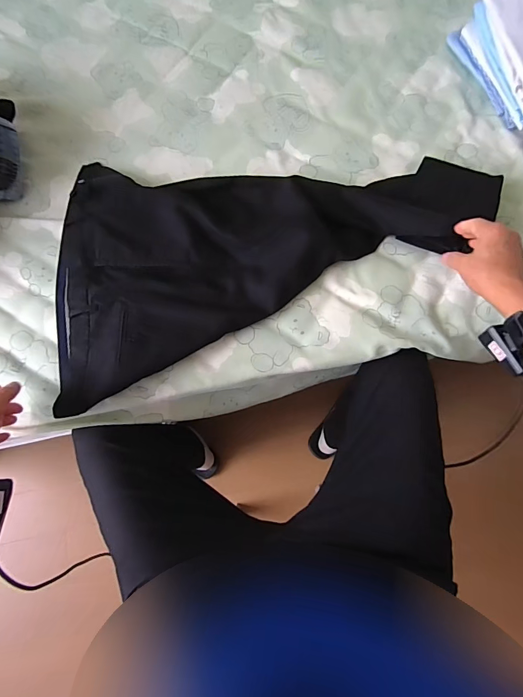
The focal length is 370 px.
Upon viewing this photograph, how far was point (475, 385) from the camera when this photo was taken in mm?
632

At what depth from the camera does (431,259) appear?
0.628m

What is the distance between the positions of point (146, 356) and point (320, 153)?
0.499 meters

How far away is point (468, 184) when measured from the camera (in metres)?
0.642

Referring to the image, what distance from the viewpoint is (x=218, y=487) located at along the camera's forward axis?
106.8 centimetres

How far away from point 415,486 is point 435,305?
289mm

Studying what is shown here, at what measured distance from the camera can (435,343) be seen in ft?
1.982

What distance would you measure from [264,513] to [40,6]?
4.443 ft

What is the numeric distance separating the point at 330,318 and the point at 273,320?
94mm

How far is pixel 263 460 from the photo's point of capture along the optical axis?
108.7 cm

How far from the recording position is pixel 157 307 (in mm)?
591

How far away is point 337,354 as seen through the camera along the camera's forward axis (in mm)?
595

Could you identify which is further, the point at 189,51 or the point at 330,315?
the point at 189,51

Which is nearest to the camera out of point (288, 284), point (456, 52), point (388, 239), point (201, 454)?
point (288, 284)

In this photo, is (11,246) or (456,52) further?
(456,52)

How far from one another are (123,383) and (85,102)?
1.971 feet

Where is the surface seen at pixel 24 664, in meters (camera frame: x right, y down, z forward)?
(-0.596, 0.796, 0.924)

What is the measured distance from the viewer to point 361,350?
0.592 m

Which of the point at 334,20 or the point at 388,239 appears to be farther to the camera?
the point at 334,20

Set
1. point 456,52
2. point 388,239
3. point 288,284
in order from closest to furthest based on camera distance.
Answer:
1. point 288,284
2. point 388,239
3. point 456,52

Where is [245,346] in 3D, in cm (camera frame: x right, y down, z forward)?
(-2.5, -0.3, 58.6)

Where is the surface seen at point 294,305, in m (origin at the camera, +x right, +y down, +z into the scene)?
(0.054, -0.071, 0.604)

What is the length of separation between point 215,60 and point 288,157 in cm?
29.3
